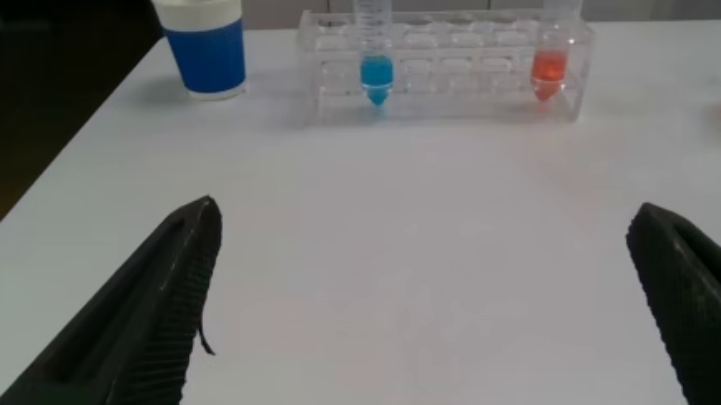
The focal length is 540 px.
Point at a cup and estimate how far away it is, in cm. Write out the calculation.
Position in the image: (186, 4)
Endpoints: (168, 41), (241, 38)
Apparent span = √((241 - 168)² + (41 - 38)²) = 73 px
True span ≈ 6.4 cm
Depth = focal length × true span / apparent span = 540 × 6.4 / 73 = 47.3 cm
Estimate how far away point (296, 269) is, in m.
0.33
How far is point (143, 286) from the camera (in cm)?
9.1
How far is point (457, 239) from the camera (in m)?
0.35
